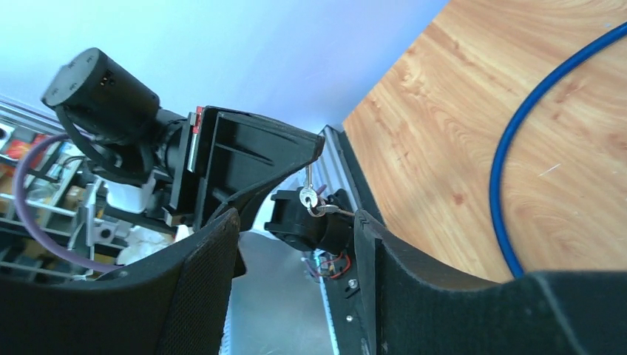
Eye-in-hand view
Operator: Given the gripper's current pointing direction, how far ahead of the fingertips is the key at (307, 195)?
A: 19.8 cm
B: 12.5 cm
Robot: A
